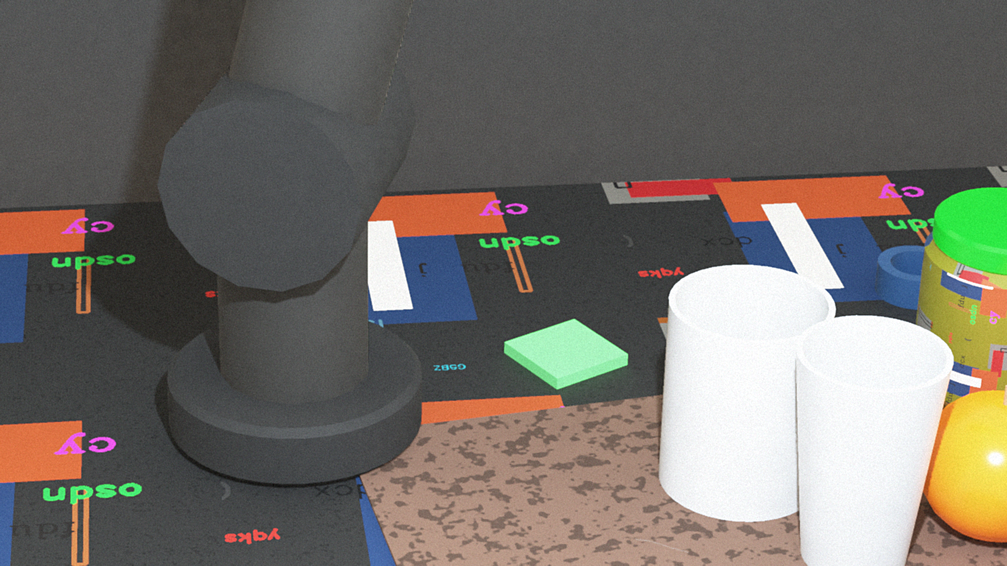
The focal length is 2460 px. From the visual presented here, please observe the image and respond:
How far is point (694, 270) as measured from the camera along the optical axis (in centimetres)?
149.7

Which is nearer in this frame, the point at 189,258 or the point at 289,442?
the point at 289,442

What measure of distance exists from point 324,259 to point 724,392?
0.208m

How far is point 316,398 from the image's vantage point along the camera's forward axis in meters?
1.276

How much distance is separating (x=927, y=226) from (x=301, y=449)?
49.5 centimetres

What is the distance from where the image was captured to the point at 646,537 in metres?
1.234

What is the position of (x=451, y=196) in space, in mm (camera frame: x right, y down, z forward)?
(-33, -56, 1583)

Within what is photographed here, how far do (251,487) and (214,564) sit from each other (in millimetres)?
72

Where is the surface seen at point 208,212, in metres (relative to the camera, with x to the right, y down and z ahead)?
(-0.145, -0.035, 1.212)

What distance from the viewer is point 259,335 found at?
49.53 inches

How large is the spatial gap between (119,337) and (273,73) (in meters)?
0.277

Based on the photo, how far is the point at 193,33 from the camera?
1.662m

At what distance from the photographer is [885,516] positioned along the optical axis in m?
1.180

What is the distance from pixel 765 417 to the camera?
122.1 centimetres

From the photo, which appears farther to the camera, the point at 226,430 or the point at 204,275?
the point at 204,275

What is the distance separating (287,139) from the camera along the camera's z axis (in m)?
1.184

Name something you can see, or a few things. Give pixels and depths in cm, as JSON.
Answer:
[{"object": "tile", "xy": [566, 354], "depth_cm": 138.8}, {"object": "cup", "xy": [865, 435], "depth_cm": 115.3}]

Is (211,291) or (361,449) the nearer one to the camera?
(361,449)
